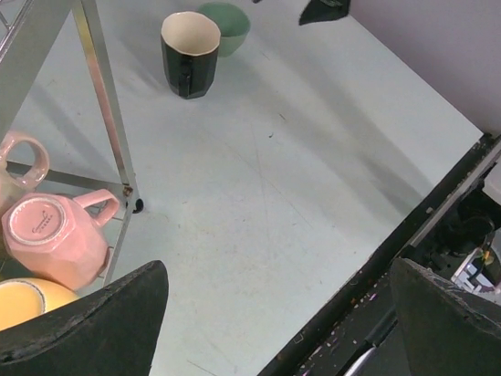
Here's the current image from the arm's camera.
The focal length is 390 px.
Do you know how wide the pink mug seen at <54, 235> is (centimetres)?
9.3 centimetres
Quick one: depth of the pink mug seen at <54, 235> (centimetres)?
35.1 centimetres
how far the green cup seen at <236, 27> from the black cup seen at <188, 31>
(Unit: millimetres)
133 millimetres
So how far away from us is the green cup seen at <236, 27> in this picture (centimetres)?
67.7 centimetres
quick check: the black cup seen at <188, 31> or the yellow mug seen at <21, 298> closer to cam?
the yellow mug
